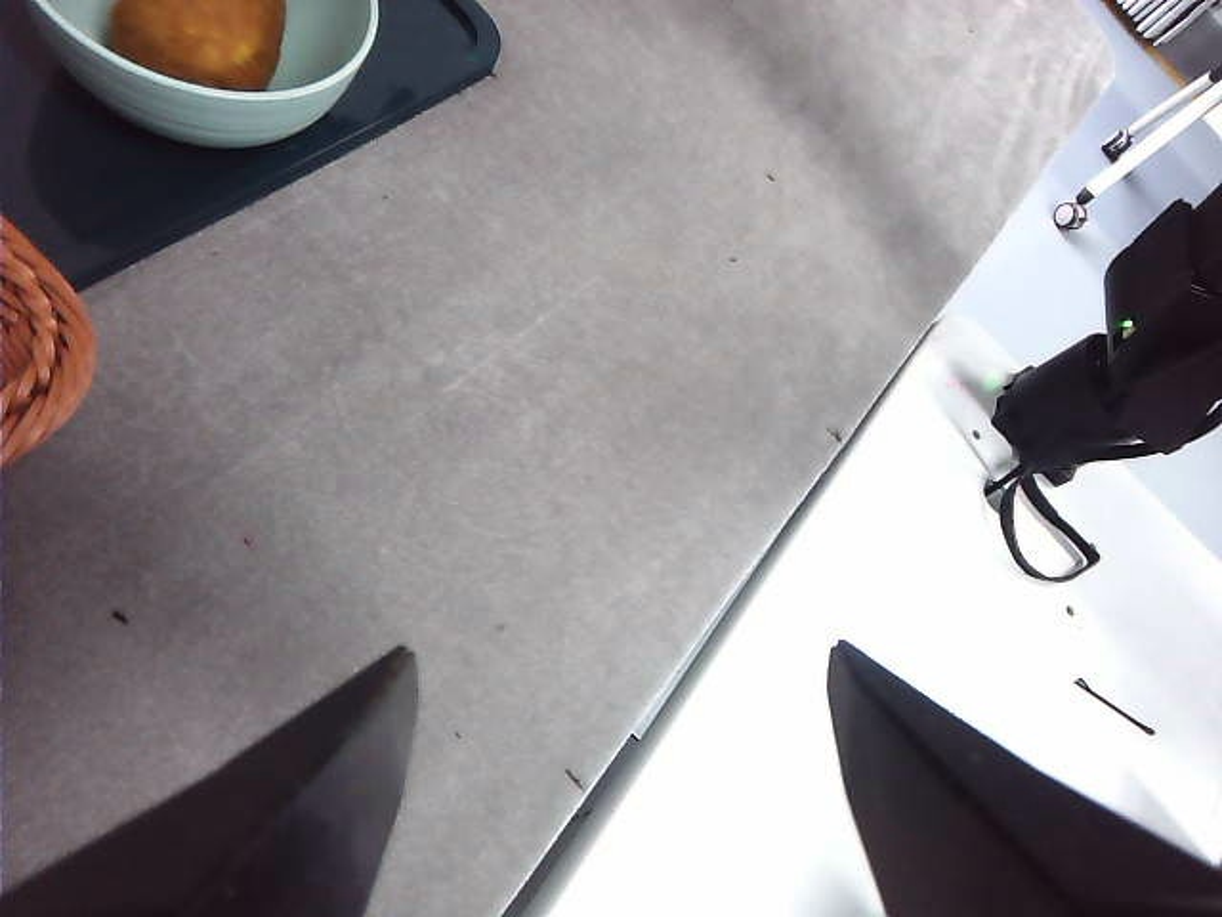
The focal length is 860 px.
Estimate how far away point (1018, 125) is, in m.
0.662
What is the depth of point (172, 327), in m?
0.311
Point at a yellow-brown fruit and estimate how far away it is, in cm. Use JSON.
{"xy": [201, 33], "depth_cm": 30.9}
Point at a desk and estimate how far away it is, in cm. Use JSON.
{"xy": [575, 344], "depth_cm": 39.0}
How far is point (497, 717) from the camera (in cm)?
31.1
